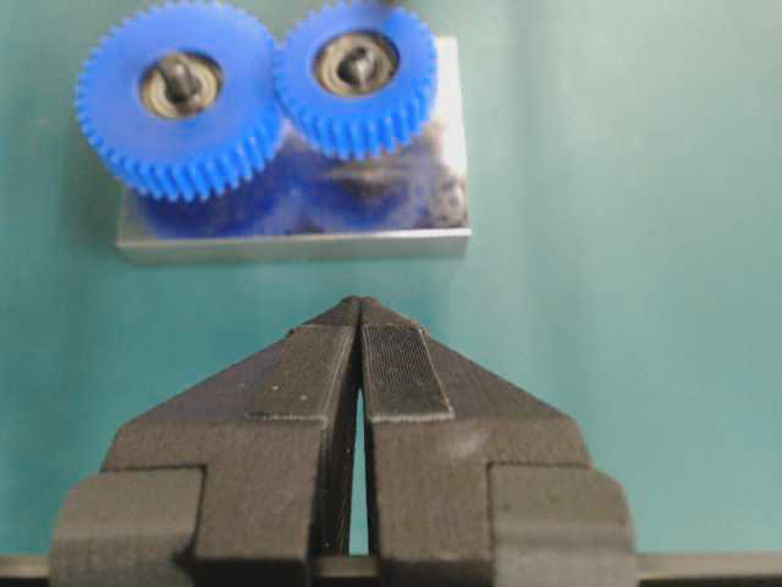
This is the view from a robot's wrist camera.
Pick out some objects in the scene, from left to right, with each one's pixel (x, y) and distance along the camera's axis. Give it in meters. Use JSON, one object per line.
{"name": "blue plastic gear", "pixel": [207, 154], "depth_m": 0.278}
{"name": "blue plastic gear", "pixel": [342, 127], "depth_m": 0.272}
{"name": "silver metal plate", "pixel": [416, 197], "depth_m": 0.316}

